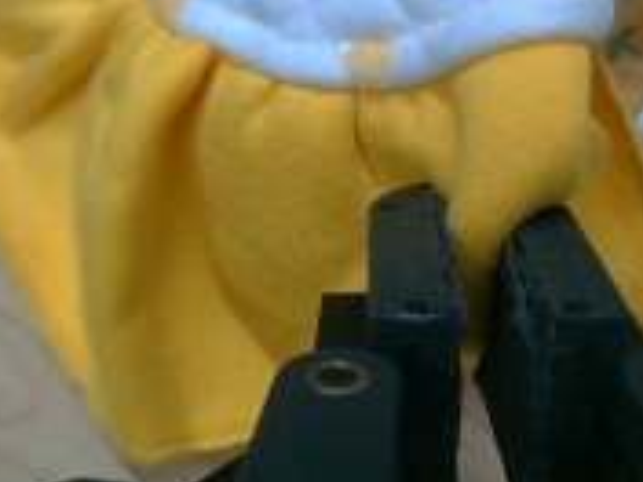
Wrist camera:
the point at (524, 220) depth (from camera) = 9.2 centimetres.
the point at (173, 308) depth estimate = 14.0 centimetres.
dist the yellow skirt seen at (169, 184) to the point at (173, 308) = 2.2 centimetres.
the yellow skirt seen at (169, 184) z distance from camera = 13.3 centimetres.
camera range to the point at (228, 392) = 13.9 centimetres.
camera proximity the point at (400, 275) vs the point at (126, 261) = The point at (400, 275).
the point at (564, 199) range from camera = 9.4 centimetres.
